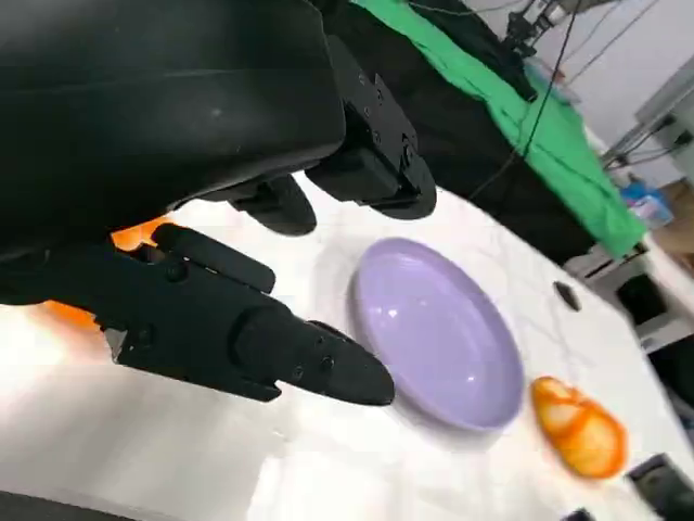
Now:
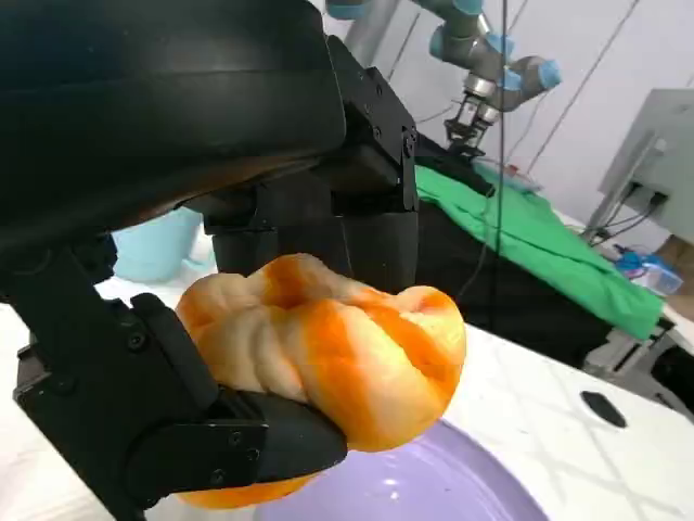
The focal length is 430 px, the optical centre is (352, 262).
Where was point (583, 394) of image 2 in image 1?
[557, 283]
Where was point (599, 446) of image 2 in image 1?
[555, 317]
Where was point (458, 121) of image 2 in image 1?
[523, 15]
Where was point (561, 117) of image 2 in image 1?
[626, 27]
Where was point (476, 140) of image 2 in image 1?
[534, 39]
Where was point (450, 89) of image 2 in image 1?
out of view
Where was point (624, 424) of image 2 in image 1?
[578, 309]
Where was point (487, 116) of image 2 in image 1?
[552, 16]
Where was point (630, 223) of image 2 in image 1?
[651, 155]
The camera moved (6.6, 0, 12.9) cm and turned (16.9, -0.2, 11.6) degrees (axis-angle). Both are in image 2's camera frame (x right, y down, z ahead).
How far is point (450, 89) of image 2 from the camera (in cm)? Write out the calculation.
Same point in image 1: out of view, so can't triangulate
Estimated depth ≈ 190.8 cm
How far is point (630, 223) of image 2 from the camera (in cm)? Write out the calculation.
Same point in image 1: (651, 155)
Lens distortion: small
Without the rotation = (651, 155) rotated by (-16.9, 0.2, -11.6) degrees = (625, 228)
Parallax in x = 625 - 630 = -5 px, too small to triangulate
Estimated depth ≈ 137.1 cm
